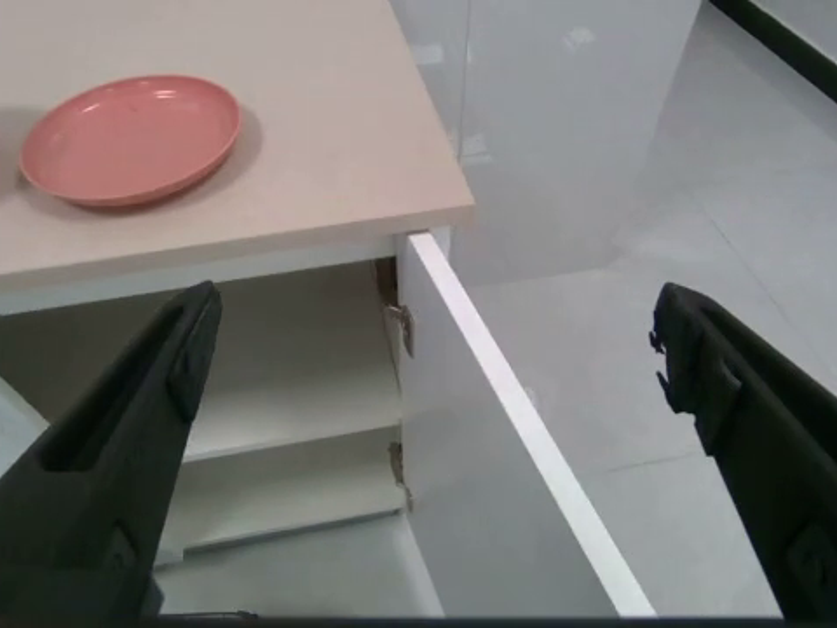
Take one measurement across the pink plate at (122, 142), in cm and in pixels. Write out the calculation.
Real size: about 16.6 cm
Edges: (21, 157), (239, 126)
Apparent size = sqrt((239 - 21)^2 + (157 - 126)^2) = 220 px
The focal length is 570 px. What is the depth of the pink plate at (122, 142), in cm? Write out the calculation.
Depth = focal length * real size / apparent size = 570 * 16.6 / 220 = 43.0 cm
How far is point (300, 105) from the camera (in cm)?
49.7
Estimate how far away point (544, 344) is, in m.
1.24
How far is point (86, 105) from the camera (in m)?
0.48
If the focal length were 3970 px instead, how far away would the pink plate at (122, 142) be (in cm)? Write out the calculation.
Depth = focal length * real size / apparent size = 3970 * 16.6 / 220 = 299.6 cm
